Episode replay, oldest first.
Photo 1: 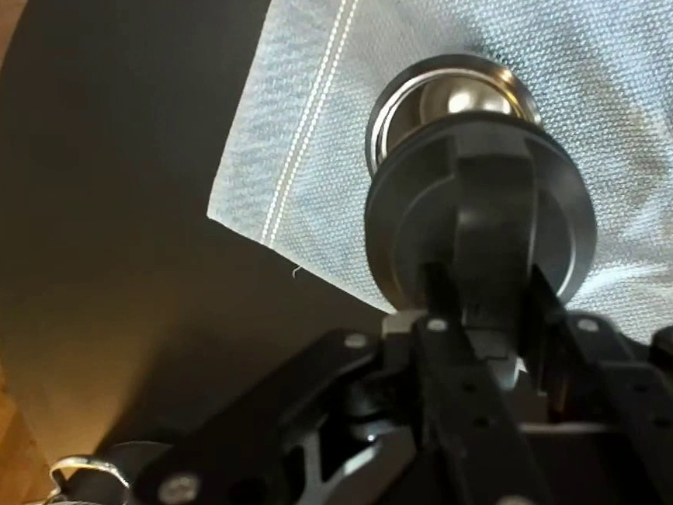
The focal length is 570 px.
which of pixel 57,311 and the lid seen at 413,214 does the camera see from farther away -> Pixel 57,311
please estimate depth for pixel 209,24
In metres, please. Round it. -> ~0.47 meters
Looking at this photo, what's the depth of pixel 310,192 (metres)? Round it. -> ~0.50 meters
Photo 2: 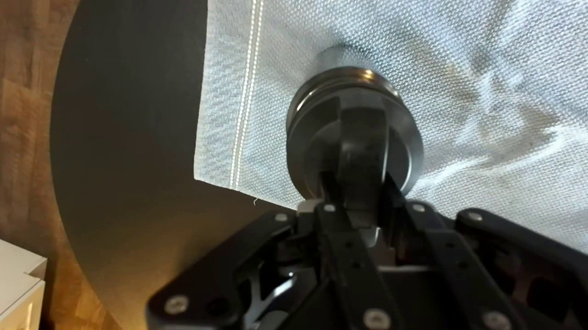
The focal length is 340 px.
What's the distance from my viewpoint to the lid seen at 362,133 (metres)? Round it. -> ~0.15 meters
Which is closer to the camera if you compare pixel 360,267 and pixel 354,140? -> Pixel 360,267
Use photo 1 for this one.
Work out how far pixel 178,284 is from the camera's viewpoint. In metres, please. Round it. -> ~0.57 meters
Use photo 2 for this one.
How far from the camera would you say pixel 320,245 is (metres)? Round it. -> ~0.10 meters
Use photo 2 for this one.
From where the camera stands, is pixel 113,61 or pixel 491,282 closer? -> Pixel 491,282
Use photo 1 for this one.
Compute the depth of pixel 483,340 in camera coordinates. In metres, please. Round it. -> ~0.16 meters
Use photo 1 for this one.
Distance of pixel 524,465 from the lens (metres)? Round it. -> ~0.08 meters
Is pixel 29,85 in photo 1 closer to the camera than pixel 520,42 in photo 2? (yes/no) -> No
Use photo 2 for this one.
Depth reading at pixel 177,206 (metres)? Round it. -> ~0.52 meters
